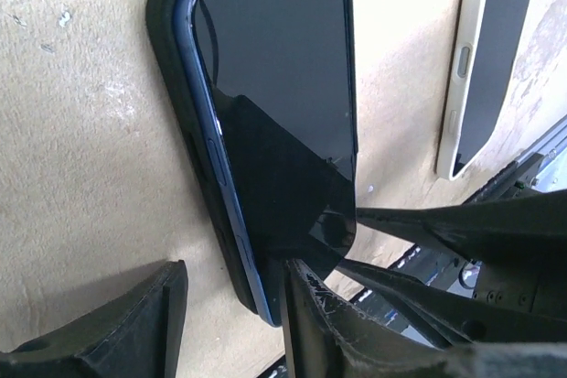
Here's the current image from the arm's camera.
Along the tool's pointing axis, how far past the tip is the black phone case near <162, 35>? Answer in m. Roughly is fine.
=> 0.02
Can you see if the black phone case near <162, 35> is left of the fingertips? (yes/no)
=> yes
